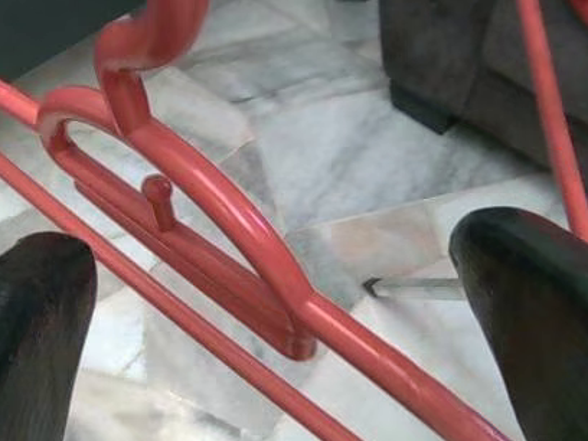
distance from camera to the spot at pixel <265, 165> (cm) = 106.4
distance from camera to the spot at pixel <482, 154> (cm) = 107.1
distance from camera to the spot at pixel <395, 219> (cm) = 99.3
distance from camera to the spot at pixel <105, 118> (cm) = 14.4
